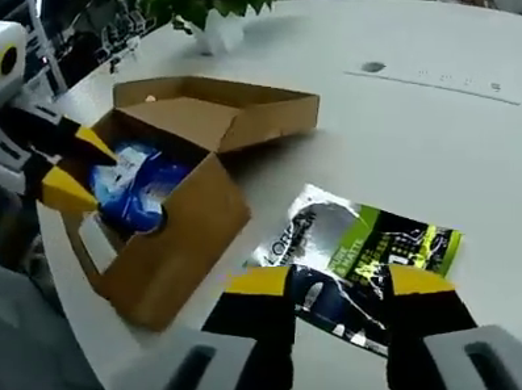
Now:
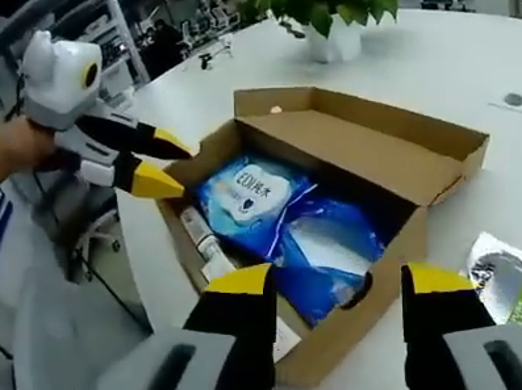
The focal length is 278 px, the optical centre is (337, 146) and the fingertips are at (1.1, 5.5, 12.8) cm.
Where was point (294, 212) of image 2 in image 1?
[147, 178]
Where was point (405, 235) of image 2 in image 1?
[197, 177]
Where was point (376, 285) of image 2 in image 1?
[177, 221]
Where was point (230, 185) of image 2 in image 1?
[111, 167]
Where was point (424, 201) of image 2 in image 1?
[214, 148]
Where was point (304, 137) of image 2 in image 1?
[162, 117]
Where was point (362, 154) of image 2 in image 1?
[198, 123]
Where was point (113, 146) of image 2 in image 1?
[26, 147]
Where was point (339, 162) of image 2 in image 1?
[179, 131]
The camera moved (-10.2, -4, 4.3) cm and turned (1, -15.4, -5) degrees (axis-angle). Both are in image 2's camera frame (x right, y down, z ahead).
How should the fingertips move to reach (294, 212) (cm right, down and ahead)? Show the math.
In image 1: (147, 178)
Lens distortion: too large to triangulate
Depth by eye ≈ 25.9 cm
Right of the camera ≈ -4.1 cm
Down from the camera ≈ 6.4 cm
Offset = (right, down, depth) - fingertips = (-4.1, 6.4, 25.9) - (1.1, 5.5, 12.8) = (-5.2, 0.9, 13.1) cm
If I closed now, would that point be between the fingertips? no
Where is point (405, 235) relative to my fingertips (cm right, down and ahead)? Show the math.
In image 1: (197, 177)
Lens distortion: too large to triangulate
Depth by eye ≈ 17.5 cm
Right of the camera ≈ 4.6 cm
Down from the camera ≈ 6.0 cm
Offset = (right, down, depth) - fingertips = (4.6, 6.0, 17.5) - (1.1, 5.5, 12.8) = (3.5, 0.5, 4.7) cm
If I closed now, would that point be between the fingertips? no
